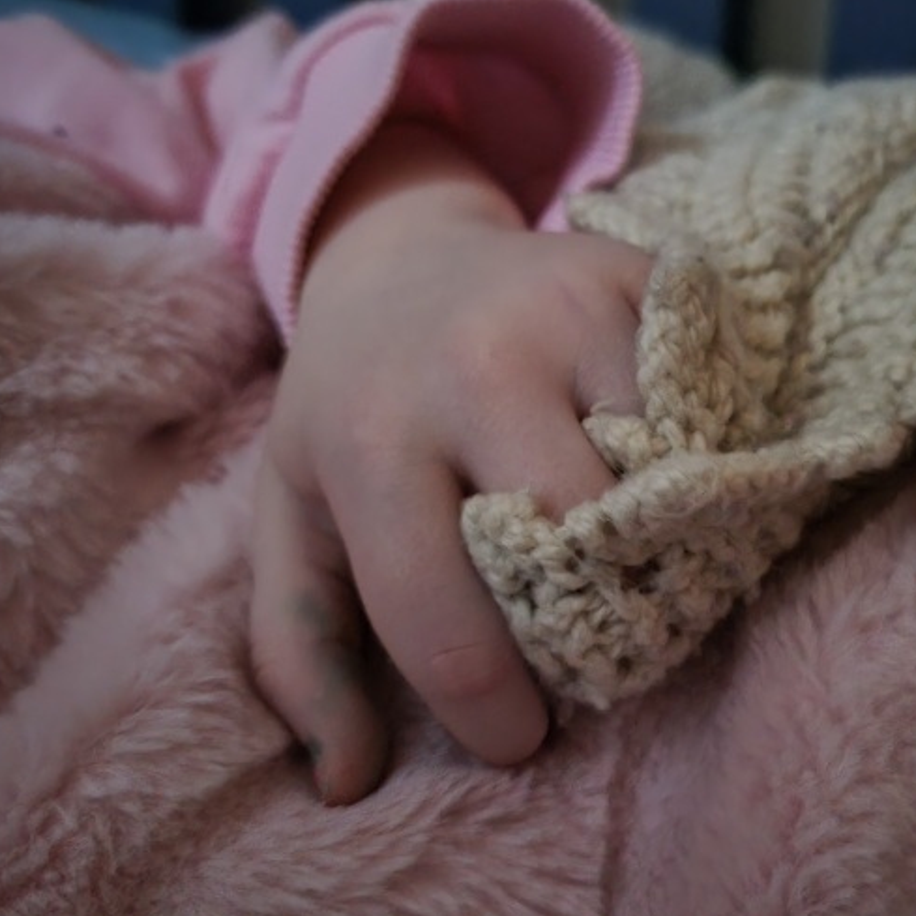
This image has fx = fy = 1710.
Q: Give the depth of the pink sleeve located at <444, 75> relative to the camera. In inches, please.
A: around 12.7 in
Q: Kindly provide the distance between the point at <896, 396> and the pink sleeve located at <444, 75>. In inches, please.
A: around 5.2 in
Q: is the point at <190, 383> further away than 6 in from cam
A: yes
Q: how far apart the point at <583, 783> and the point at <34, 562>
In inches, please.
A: around 3.3 in
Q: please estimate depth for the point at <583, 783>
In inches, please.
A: around 9.1 in
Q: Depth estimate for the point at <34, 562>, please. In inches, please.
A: around 9.7 in
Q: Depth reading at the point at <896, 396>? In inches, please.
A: around 9.0 in
